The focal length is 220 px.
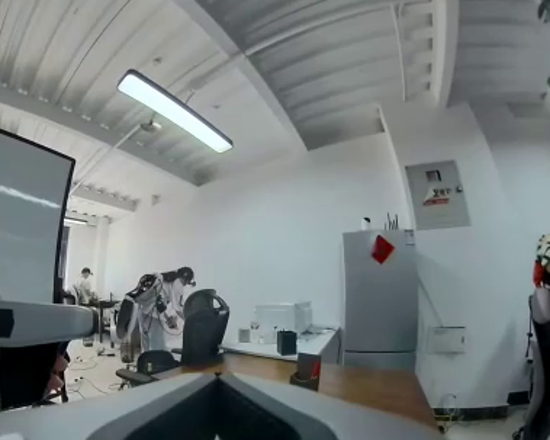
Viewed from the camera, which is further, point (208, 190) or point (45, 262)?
point (208, 190)

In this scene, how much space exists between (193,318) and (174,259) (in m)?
2.414

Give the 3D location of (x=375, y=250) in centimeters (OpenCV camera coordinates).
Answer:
(71.9, 19.7, 155.0)

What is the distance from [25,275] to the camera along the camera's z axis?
0.490 metres

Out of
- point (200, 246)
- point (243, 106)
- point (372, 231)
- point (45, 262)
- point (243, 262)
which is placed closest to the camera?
point (45, 262)

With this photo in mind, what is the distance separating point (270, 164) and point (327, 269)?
147.7 cm

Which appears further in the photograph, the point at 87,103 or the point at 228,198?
the point at 228,198

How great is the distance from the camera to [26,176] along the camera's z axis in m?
0.558

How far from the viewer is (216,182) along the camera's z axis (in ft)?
10.311

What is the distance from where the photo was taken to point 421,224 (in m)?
1.824

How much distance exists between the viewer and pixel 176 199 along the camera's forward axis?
3.400m

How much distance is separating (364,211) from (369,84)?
1.255 m

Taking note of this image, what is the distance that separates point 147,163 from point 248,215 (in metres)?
1.472

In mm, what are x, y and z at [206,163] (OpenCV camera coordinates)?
(-938, -831, 3026)

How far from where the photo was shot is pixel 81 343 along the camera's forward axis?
2287 millimetres

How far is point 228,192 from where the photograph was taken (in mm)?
2991

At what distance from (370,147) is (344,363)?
2130 millimetres

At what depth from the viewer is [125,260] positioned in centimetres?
359.2

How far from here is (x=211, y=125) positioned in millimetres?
1883

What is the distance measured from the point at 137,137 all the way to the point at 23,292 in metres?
2.359

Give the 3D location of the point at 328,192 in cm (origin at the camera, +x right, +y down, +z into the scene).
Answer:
(58.1, -30.2, 244.2)

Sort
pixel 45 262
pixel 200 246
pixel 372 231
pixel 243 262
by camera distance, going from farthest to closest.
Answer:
pixel 200 246 → pixel 243 262 → pixel 372 231 → pixel 45 262

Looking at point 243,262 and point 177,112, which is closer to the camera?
point 177,112
